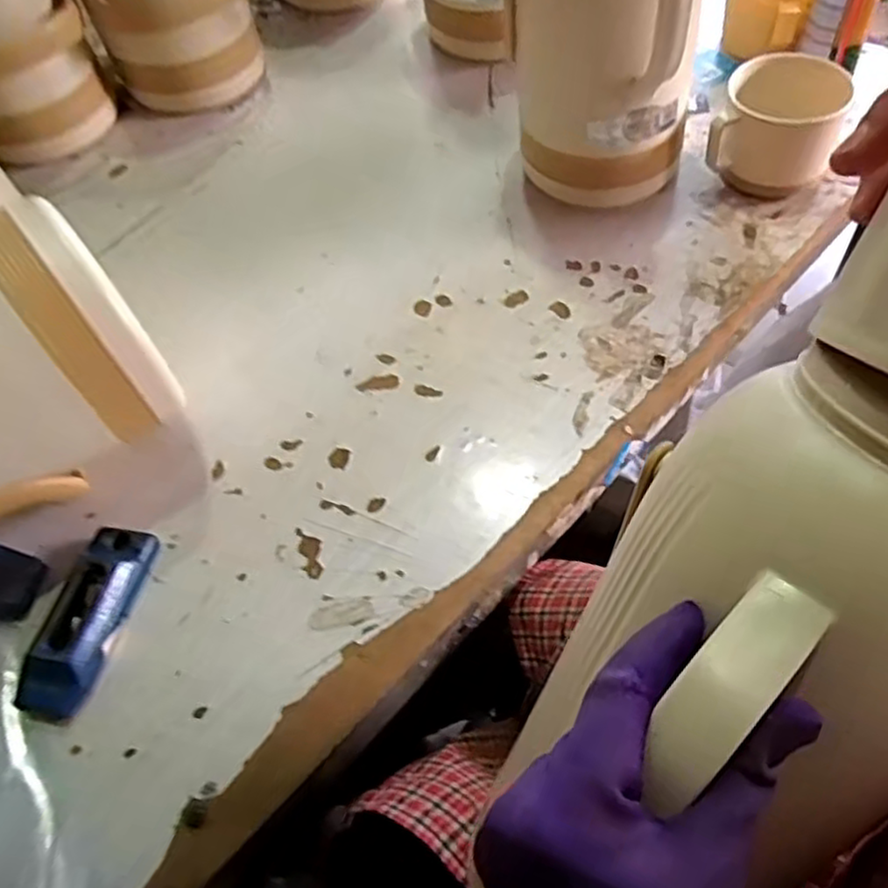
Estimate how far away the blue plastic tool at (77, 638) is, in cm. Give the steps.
Edge pixels: (131, 530), (36, 719)
Real size across the line of sight ≈ 14.2 cm
Size in the image = √((131 − 36)² + (719 − 530)²) = 212 px
Focal length ≈ 700 px
Depth = focal length × real size / size in the image = 700 × 14.2 / 212 = 46.9 cm
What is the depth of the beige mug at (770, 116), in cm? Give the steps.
Edge pixels: (805, 53), (747, 195)
Real size across the line of sight ≈ 14.5 cm
Size in the image = √((805 − 747)² + (195 − 53)²) = 153 px
Depth = focal length × real size / size in the image = 700 × 14.5 / 153 = 66.3 cm
